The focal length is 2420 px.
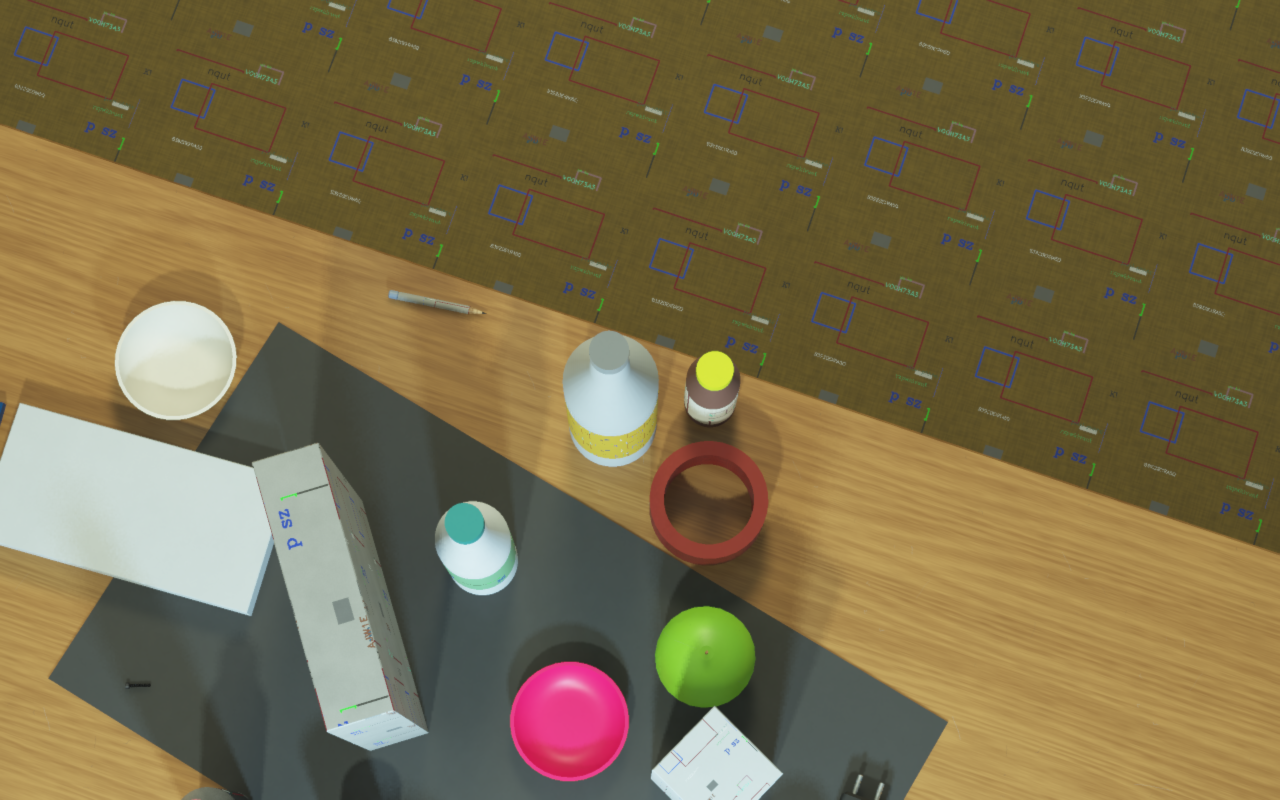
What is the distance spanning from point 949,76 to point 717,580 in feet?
3.911

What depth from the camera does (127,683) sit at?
2.045m

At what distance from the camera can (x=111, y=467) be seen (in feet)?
6.757

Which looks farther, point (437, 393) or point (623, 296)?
point (623, 296)

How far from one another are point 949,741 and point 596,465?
381 mm

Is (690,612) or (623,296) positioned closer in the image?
(690,612)

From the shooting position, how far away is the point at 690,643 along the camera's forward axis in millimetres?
1982

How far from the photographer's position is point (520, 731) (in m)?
2.029

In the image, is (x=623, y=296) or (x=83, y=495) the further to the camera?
(x=623, y=296)

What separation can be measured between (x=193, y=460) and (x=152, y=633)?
151 mm

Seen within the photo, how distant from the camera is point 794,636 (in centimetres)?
205.9

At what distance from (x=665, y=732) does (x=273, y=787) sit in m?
0.332

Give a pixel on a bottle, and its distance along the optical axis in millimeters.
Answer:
(476, 547), 1883 millimeters

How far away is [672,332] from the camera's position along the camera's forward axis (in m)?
3.004

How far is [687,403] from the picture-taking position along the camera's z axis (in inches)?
80.85

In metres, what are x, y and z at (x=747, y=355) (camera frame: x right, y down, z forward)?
(0.133, -0.055, 2.999)

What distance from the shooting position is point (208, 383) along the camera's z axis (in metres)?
2.096

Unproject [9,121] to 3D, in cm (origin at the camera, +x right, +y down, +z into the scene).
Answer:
(-79.5, -35.1, 305.5)
